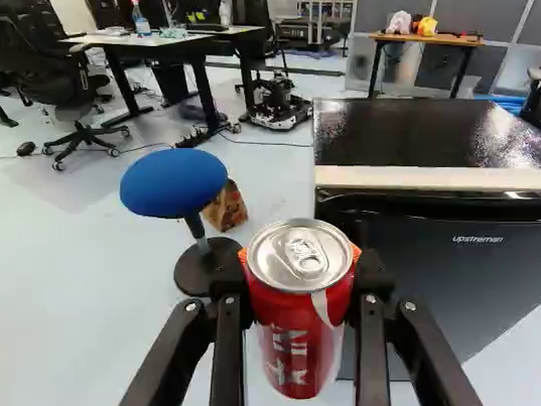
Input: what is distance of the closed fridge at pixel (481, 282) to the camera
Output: 382 millimeters
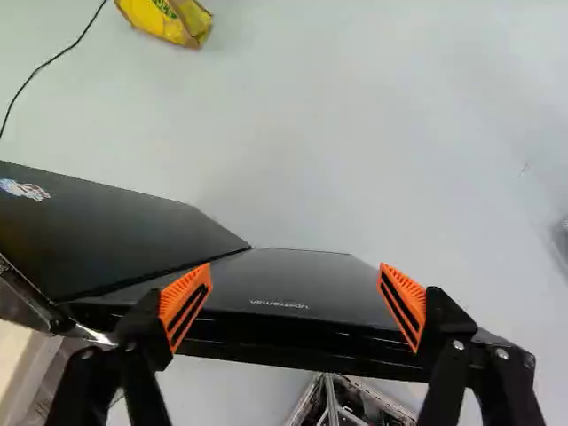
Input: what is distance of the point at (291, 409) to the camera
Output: 947 millimeters
